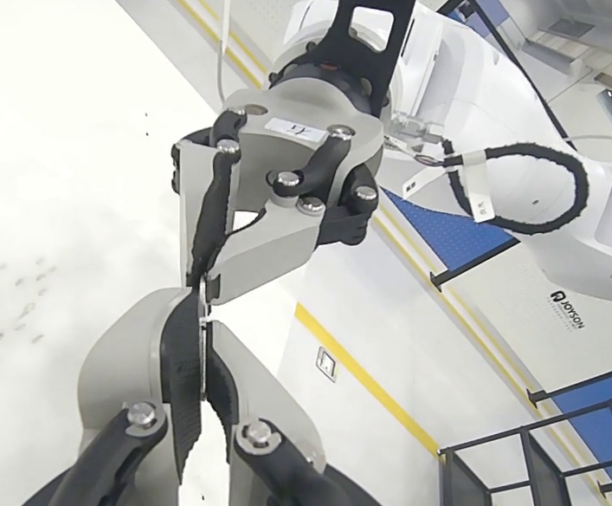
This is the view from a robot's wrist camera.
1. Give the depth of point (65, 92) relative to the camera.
~0.38 meters
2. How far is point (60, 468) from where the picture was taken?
~0.19 meters
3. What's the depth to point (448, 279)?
~3.71 meters
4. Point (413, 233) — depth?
~3.61 meters
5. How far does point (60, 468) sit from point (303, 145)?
~0.21 meters
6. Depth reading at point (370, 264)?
~2.98 meters
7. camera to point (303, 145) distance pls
~0.18 meters
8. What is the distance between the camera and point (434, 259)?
~3.69 meters
